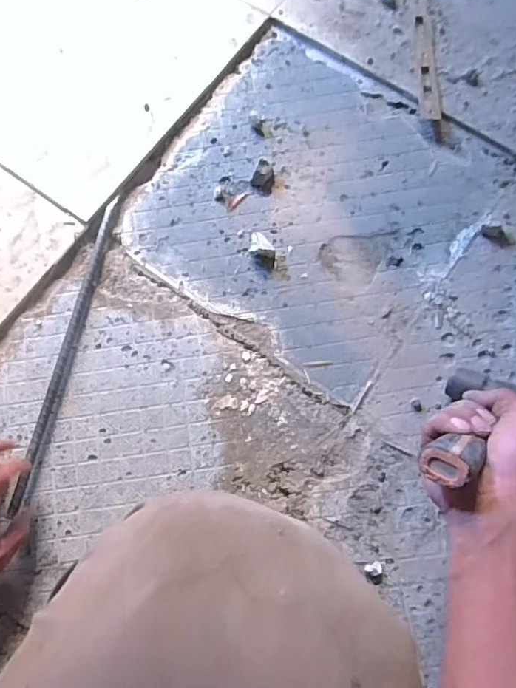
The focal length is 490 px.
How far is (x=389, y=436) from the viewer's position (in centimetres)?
56.3

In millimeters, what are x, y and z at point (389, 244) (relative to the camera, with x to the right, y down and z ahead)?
(159, -121, 627)

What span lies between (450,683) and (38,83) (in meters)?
0.787

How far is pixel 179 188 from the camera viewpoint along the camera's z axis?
24.95 inches

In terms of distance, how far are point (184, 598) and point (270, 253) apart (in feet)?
1.673

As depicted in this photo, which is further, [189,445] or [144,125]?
[144,125]

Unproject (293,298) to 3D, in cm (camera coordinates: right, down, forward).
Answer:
(4.2, -5.4, 60.4)

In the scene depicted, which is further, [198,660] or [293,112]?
[293,112]

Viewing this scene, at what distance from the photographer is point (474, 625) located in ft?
1.034

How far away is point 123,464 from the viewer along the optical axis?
0.541 meters

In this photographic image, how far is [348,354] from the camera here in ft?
1.923

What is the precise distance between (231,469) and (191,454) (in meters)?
0.049

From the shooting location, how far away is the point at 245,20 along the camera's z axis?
2.282 feet

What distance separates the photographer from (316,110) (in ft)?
2.207

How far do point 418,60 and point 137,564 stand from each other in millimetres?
739

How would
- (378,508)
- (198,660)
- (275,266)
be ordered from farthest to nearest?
1. (275,266)
2. (378,508)
3. (198,660)

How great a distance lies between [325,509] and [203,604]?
432mm

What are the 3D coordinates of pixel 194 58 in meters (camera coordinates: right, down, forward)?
(-0.087, -0.383, 0.675)

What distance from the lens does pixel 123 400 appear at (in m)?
0.562

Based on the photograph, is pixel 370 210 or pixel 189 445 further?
pixel 370 210

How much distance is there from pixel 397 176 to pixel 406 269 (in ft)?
0.414

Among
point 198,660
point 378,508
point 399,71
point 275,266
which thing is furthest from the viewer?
point 399,71

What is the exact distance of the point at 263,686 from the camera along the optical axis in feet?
0.392
